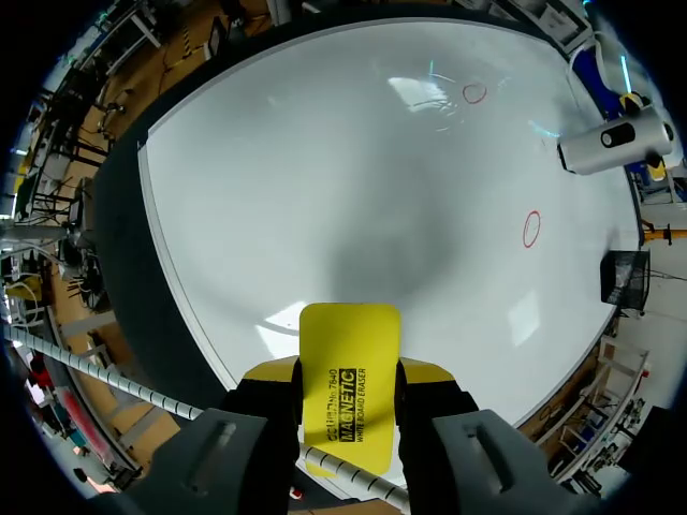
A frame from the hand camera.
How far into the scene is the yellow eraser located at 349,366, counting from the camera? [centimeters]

about 9.8cm

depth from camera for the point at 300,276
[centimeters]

about 17.5cm

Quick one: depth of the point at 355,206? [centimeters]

about 17.3cm

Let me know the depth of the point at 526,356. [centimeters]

about 18.4cm

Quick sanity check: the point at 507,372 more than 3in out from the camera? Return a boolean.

true

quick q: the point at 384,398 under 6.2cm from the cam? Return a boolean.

false

